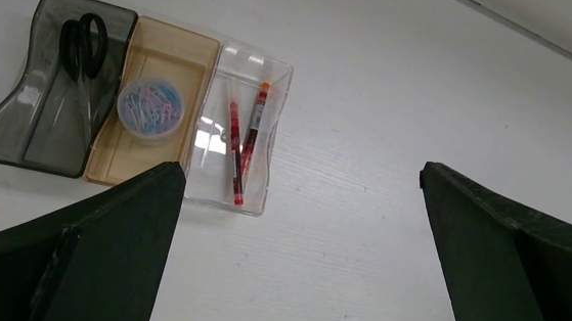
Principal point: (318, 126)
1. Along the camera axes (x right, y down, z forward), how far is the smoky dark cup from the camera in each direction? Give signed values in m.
(-0.271, -0.010, 0.371)
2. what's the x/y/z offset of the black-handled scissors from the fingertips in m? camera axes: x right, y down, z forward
(-0.222, -0.095, 0.230)
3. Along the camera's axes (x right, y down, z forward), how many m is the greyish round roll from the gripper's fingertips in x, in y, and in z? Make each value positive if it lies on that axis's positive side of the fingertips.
(-0.151, -0.036, 0.227)
